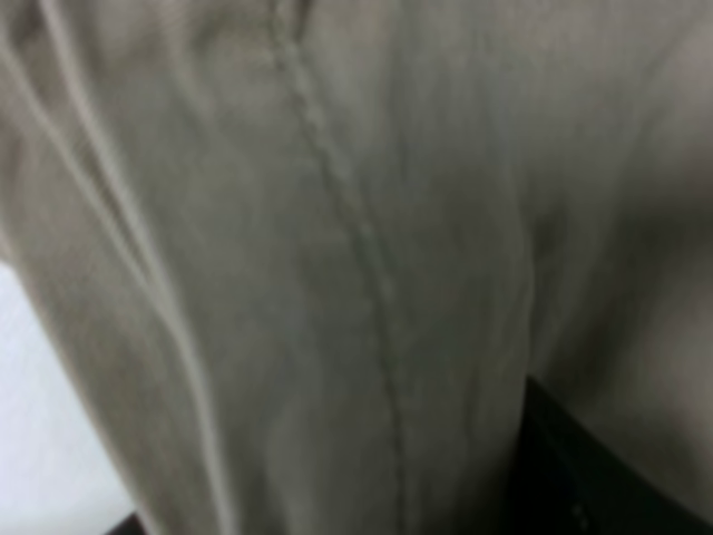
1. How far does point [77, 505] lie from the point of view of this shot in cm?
10.3
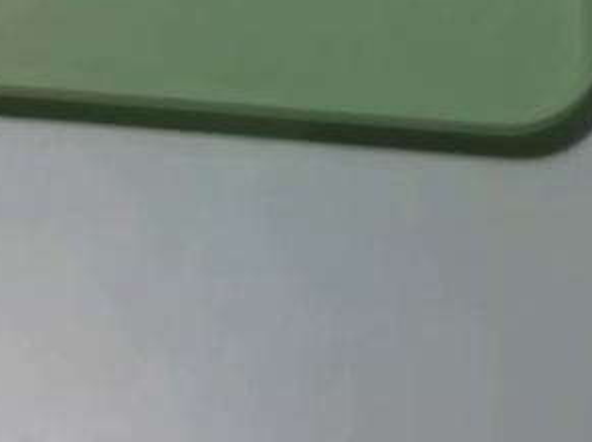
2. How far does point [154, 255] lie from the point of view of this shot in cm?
38.1
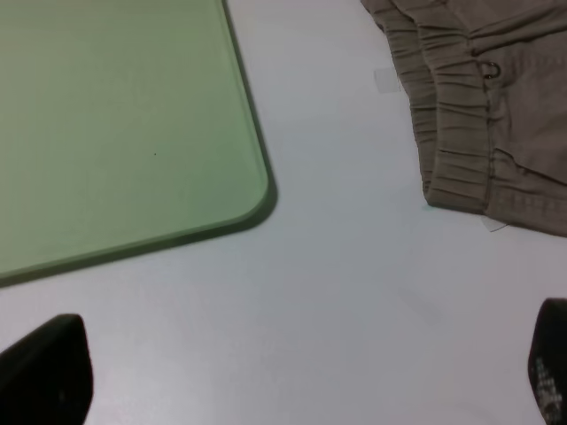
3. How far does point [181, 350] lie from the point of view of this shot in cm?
35.2
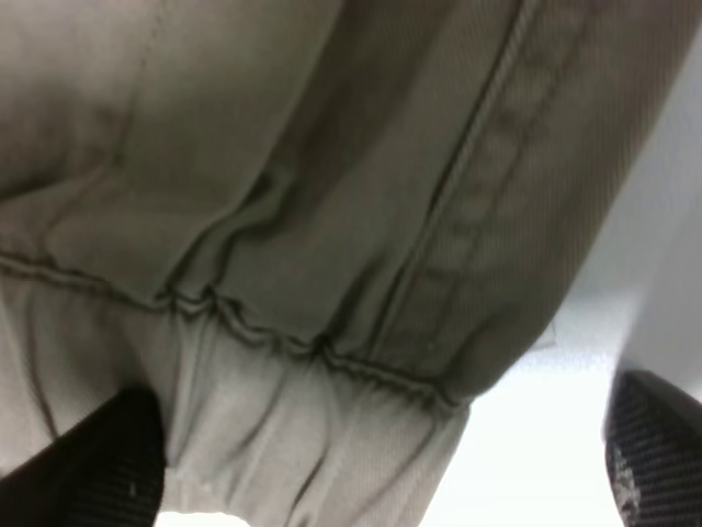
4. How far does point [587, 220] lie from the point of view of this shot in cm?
9.9
